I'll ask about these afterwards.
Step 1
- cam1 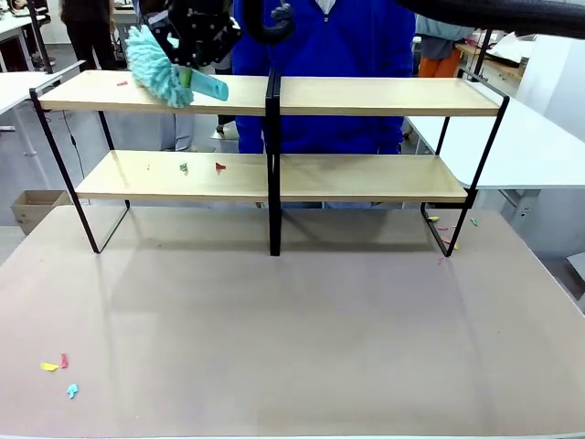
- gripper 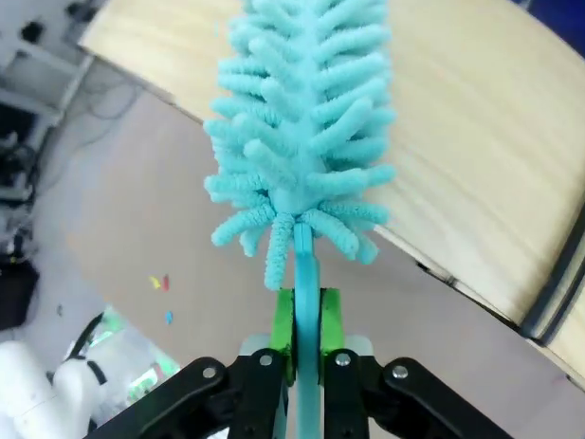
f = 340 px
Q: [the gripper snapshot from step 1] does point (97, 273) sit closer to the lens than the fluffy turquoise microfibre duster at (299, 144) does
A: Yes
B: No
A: B: No
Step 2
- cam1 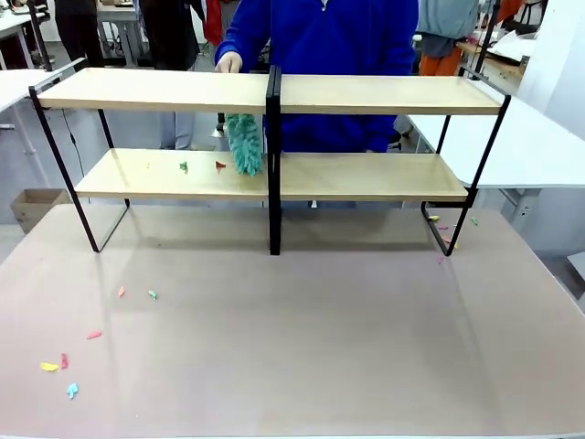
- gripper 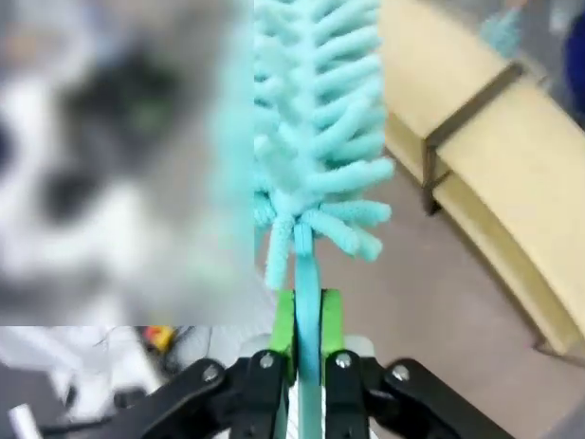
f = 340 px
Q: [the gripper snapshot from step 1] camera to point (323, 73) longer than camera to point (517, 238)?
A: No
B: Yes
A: A: No
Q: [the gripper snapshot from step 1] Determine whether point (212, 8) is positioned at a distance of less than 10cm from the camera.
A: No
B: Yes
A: A: No
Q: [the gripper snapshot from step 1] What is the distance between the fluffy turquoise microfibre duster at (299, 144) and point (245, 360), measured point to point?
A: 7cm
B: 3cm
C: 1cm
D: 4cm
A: A: 7cm
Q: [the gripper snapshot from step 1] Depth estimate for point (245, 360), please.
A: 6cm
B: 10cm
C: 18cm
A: B: 10cm
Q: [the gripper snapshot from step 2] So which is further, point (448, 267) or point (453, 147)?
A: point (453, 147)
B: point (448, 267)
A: B: point (448, 267)
